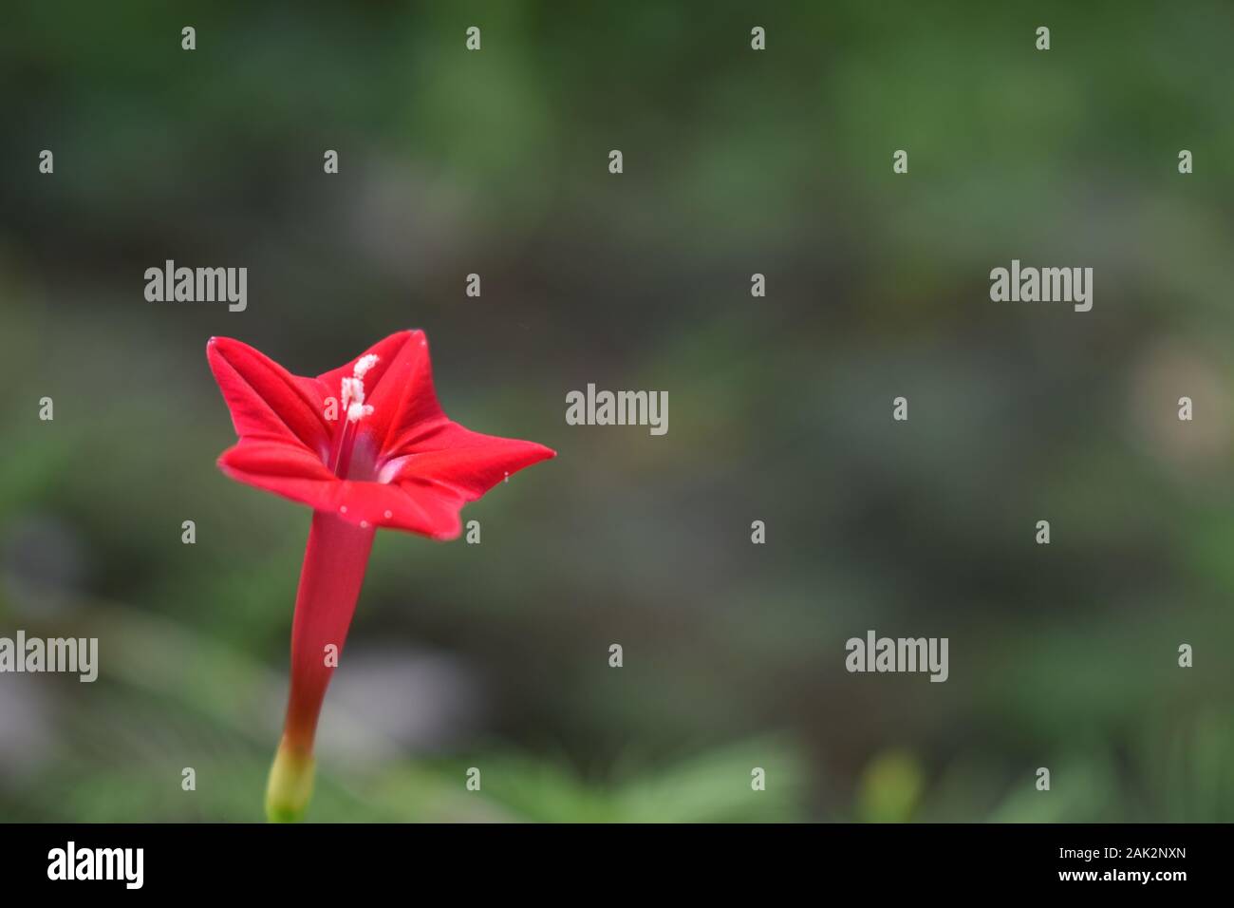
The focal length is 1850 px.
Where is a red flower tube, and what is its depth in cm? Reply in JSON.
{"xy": [350, 494], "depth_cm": 11.0}
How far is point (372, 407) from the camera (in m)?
0.123
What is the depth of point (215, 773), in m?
0.164
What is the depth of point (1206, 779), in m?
0.158
